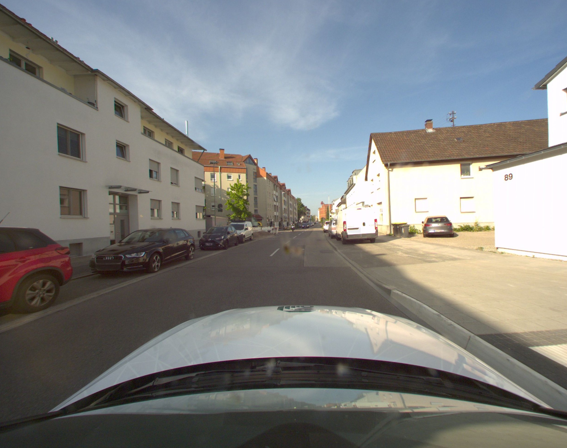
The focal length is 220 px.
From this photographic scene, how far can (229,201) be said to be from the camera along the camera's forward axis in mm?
39732

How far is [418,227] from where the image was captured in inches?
720

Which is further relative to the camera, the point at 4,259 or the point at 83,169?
the point at 83,169

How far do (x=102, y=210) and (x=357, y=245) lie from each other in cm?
1399

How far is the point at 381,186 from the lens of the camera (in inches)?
785

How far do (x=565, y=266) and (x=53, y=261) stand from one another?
1144 cm

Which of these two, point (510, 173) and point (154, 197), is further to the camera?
point (154, 197)

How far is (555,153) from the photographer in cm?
592

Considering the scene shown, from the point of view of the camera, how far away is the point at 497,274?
5002 mm

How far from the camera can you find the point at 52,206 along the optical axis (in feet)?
32.3

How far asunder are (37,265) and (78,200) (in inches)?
355

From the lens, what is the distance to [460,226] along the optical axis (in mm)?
17621

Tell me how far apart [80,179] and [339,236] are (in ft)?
48.9

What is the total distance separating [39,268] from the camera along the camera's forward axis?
425cm

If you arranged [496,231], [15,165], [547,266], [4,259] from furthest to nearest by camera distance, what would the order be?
[15,165]
[496,231]
[547,266]
[4,259]

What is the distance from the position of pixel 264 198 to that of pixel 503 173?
148 feet

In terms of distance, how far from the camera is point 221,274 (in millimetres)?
6740

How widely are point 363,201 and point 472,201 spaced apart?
59.8ft

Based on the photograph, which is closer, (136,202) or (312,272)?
(312,272)

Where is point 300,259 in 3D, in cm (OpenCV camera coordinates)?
(73, 145, 924)

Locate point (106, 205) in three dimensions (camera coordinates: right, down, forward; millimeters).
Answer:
(-9455, -977, 12355)

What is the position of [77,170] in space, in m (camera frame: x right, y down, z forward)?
(-9.68, -2.51, 10.93)

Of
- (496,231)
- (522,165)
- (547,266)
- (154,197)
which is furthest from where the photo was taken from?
(154,197)
